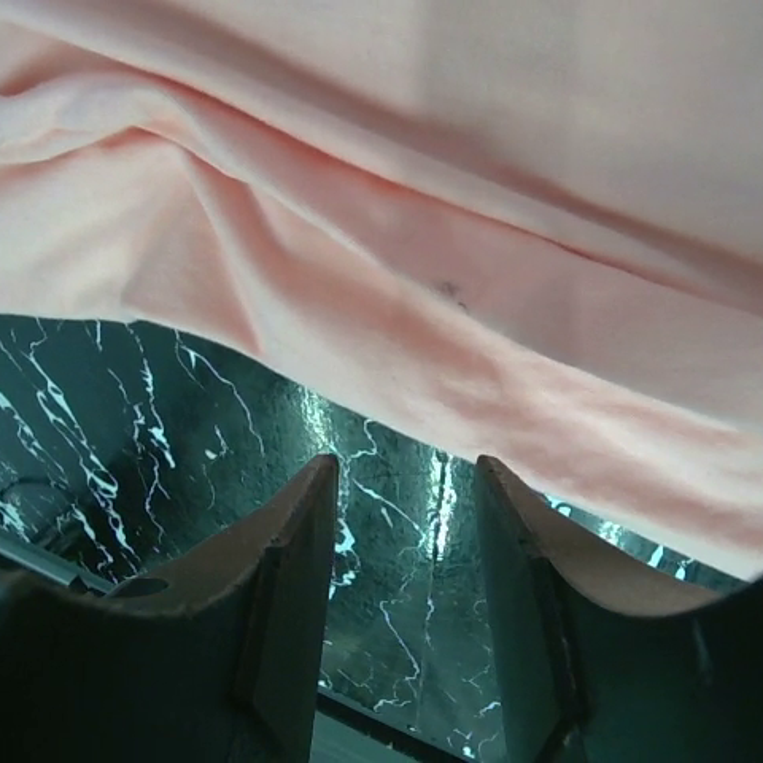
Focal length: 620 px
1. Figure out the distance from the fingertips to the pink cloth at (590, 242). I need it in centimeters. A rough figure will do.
Around 7 cm.
